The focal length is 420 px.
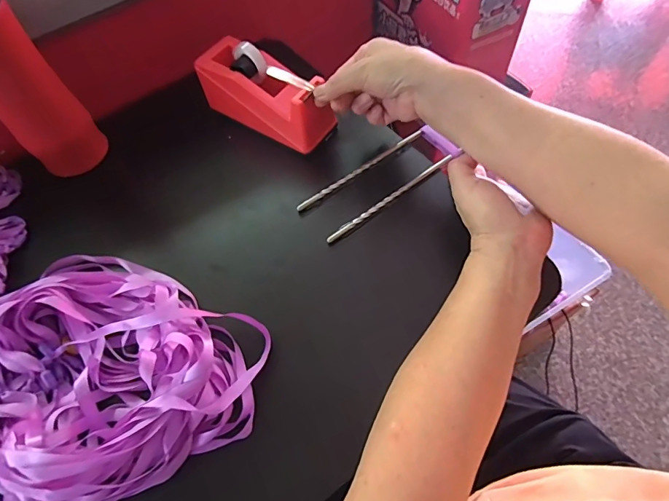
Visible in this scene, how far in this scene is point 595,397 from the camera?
104.2 cm

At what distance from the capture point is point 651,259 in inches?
11.58

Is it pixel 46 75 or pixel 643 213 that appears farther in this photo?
pixel 46 75

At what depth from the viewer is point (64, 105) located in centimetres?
44.5

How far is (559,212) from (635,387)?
98.6 cm

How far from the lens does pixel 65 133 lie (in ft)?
1.486

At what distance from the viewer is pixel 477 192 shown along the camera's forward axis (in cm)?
35.0

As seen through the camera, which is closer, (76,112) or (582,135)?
(582,135)

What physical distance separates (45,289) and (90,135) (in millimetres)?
210

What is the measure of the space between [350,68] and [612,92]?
5.862 ft

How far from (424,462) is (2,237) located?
450mm

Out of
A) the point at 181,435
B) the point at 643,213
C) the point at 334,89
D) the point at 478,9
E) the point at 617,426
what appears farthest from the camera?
the point at 617,426

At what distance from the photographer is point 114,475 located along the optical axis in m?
0.305

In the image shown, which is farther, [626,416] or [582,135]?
[626,416]

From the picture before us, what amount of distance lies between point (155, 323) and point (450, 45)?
1.664 feet

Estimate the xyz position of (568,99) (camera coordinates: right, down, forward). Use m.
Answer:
(0.903, -0.583, 1.619)

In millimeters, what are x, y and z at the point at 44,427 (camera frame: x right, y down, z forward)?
(-212, 130, 308)

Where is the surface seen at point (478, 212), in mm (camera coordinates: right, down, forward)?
(117, -30, 341)

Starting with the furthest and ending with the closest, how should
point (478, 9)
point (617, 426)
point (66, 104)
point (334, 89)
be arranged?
point (617, 426) > point (478, 9) > point (66, 104) > point (334, 89)

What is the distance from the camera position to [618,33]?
186.4 cm

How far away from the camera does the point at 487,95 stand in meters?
0.334

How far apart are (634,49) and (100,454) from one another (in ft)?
7.069

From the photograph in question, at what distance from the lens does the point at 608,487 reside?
0.372 meters
